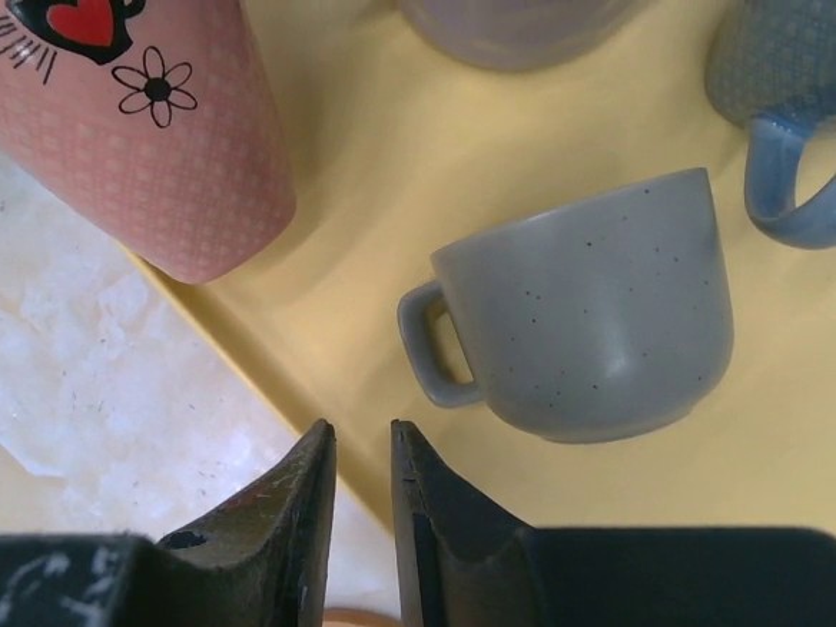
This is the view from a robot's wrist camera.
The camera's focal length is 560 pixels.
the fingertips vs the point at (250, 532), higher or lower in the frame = higher
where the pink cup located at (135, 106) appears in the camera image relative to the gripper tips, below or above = above
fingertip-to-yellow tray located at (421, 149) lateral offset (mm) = right: 18
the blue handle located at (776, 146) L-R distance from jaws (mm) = right: 108
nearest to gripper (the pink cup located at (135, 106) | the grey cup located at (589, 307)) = grey cup
